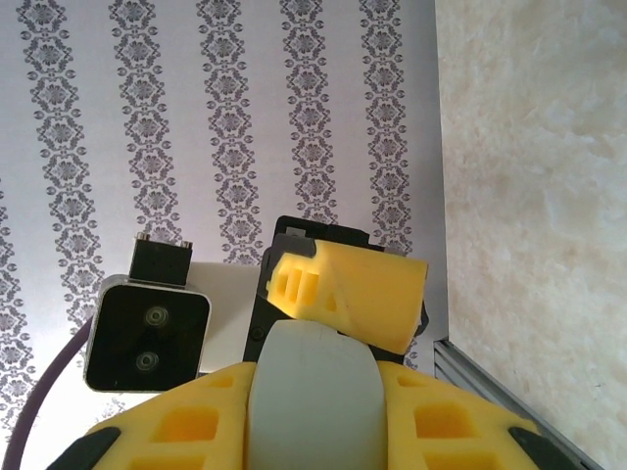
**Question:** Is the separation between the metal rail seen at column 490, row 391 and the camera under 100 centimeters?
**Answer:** yep

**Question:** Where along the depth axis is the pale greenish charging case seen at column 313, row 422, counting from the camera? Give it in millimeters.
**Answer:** From the viewpoint of this photo, the pale greenish charging case seen at column 313, row 422 is 69 millimeters away.

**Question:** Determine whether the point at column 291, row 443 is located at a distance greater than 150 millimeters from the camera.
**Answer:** nope

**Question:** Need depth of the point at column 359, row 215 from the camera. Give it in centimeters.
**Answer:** The range from the camera to the point at column 359, row 215 is 69 centimeters.

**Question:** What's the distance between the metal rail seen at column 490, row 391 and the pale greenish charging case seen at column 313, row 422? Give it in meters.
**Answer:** The metal rail seen at column 490, row 391 and the pale greenish charging case seen at column 313, row 422 sit about 0.55 meters from each other.

